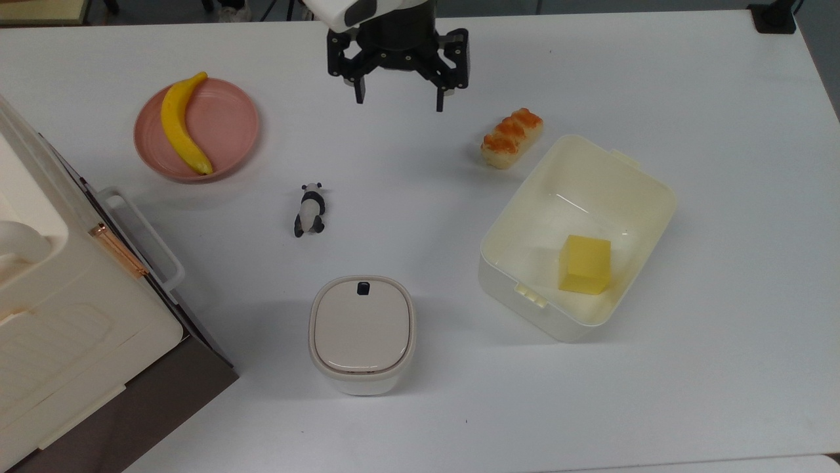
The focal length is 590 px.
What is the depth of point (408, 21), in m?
0.53
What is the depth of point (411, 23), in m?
0.53
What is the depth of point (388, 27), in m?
0.53
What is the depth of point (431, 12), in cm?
54.2
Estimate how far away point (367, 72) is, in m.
0.62
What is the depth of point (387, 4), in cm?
49.5
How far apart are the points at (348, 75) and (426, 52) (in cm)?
9.5
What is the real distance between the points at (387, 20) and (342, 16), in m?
0.06
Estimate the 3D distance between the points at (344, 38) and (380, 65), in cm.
4.6
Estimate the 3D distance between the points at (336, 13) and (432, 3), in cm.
11.3
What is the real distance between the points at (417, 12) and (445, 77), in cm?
11.1
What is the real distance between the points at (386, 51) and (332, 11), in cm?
12.4
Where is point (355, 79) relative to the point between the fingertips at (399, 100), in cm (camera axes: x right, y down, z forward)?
-4.7, -1.3, -4.0
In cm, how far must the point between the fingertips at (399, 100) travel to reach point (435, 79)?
6.8
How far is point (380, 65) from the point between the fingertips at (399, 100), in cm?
6.9
